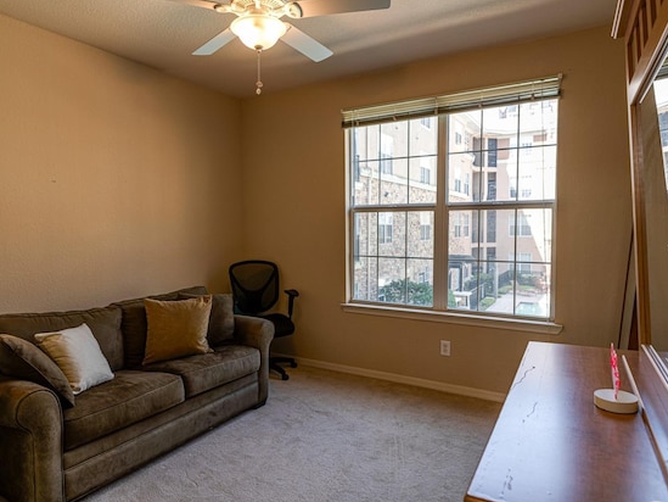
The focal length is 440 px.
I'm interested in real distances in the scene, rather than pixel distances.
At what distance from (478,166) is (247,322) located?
2172 mm

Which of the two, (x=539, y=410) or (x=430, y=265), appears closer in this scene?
(x=539, y=410)

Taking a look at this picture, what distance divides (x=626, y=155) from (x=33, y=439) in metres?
3.72

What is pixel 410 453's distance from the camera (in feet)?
8.53

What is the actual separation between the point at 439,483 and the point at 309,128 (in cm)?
309

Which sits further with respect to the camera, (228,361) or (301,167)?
(301,167)

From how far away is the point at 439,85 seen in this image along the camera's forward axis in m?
3.52

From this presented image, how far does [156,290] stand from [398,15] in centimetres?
284

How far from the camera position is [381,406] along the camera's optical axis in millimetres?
3262

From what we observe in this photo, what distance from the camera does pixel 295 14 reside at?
211cm

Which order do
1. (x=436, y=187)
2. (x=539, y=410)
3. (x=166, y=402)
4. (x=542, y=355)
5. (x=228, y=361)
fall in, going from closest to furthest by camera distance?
(x=539, y=410) < (x=542, y=355) < (x=166, y=402) < (x=228, y=361) < (x=436, y=187)

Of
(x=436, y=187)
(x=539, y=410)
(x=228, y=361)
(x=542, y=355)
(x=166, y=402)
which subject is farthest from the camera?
(x=436, y=187)

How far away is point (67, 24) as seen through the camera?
281 centimetres

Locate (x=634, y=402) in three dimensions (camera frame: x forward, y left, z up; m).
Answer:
(1.31, -0.88, -0.44)

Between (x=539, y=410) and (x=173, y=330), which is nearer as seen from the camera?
(x=539, y=410)

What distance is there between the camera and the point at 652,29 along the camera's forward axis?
3.65 feet

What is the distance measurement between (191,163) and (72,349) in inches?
85.2

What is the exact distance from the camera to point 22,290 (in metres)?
2.83

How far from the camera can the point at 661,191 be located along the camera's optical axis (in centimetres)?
120

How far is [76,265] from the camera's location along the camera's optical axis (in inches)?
123

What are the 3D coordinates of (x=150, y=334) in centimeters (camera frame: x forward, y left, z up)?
(290, 123, -56)

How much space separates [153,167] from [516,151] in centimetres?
293

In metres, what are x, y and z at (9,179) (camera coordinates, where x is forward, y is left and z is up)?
(2.73, 2.08, 0.46)
